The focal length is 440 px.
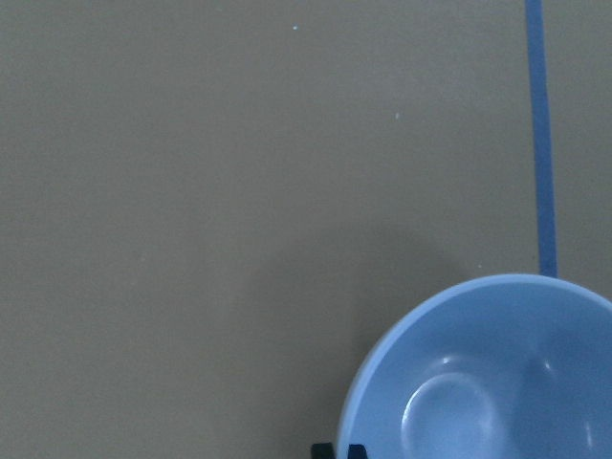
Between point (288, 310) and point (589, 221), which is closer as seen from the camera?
point (288, 310)

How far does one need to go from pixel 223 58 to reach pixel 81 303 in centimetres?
12.9

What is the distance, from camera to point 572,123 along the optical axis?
23.8 centimetres

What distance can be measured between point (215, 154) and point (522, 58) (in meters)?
0.171

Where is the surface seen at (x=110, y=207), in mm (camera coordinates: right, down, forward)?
(-86, -10, 196)

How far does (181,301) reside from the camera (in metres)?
0.196

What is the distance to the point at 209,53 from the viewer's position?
0.211 meters

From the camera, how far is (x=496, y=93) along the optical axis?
23.3cm

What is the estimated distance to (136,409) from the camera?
0.189 m

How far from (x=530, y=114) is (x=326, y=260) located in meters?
0.135

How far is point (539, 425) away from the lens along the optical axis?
190mm

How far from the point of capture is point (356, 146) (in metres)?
0.217

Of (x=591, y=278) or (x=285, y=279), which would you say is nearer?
(x=285, y=279)

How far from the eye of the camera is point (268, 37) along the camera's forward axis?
8.52 inches

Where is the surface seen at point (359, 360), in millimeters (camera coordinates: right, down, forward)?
(25, 60, 206)

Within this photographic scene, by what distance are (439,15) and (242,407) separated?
0.715 ft

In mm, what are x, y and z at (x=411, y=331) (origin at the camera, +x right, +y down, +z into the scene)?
(44, 42, 184)

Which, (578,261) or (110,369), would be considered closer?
(110,369)

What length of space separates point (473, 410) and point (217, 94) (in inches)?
7.30

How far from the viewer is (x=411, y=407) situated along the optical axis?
19.5 centimetres

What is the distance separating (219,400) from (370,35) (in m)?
0.189
